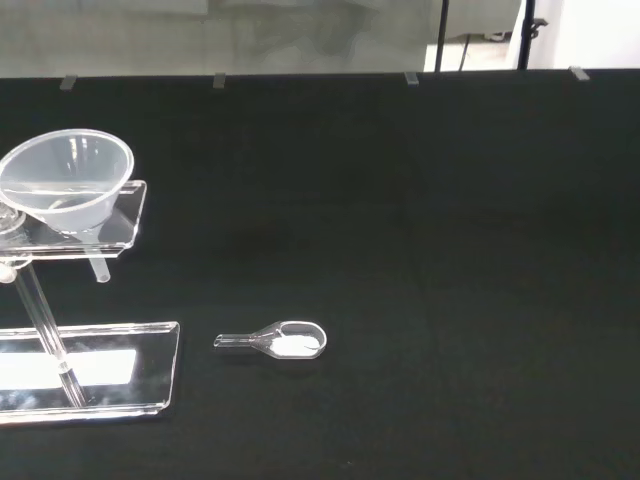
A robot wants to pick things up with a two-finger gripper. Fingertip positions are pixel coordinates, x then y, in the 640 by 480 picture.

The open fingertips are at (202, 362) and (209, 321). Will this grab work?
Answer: No

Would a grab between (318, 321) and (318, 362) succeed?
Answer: Yes

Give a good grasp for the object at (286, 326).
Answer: [[269, 359], [282, 320]]

